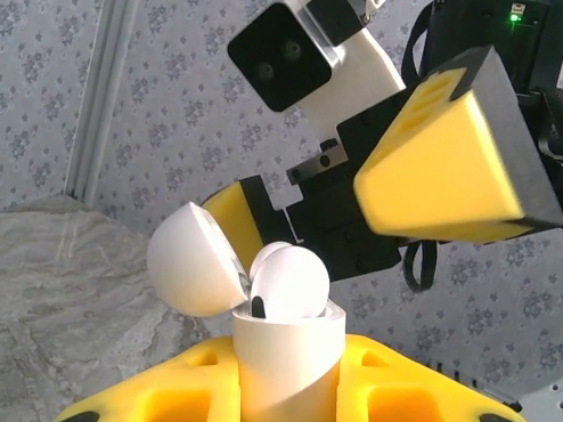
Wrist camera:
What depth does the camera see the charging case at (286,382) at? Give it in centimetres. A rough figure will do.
7 centimetres
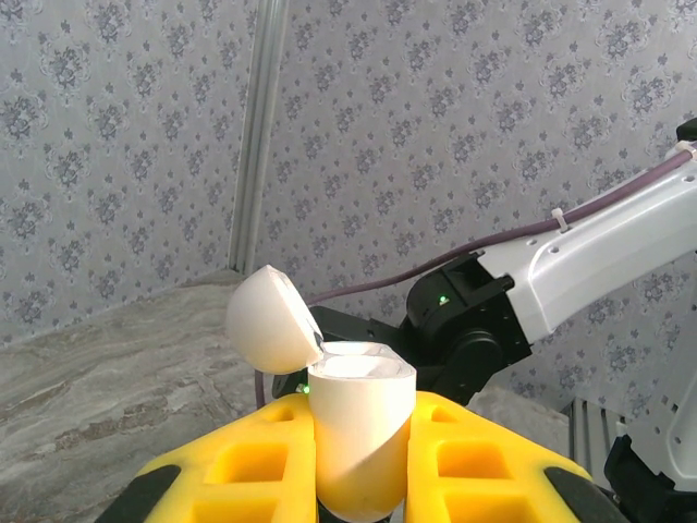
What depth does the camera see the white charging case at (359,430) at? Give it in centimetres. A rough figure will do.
7 centimetres
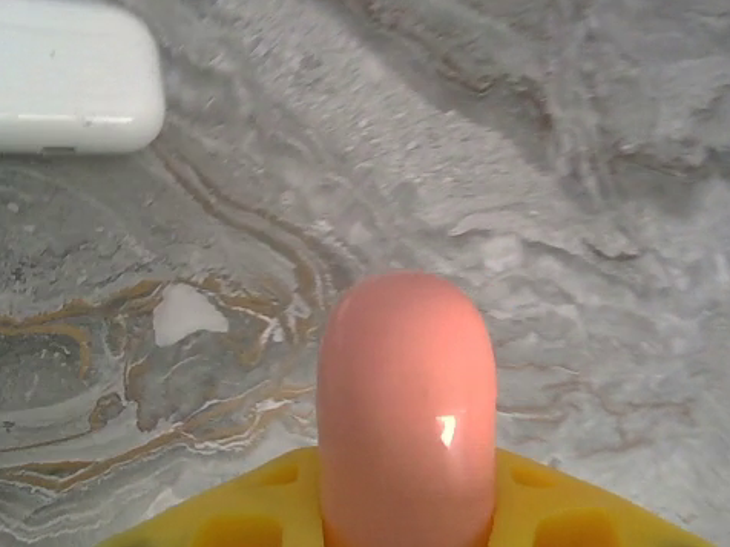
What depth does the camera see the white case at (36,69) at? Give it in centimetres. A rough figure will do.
16 centimetres
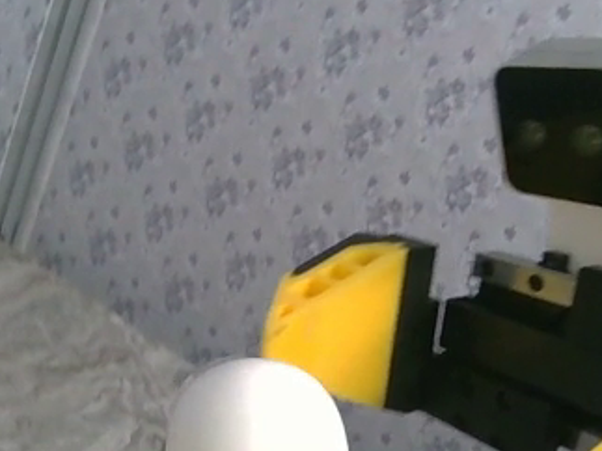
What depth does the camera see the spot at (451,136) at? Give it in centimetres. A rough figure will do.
73 centimetres
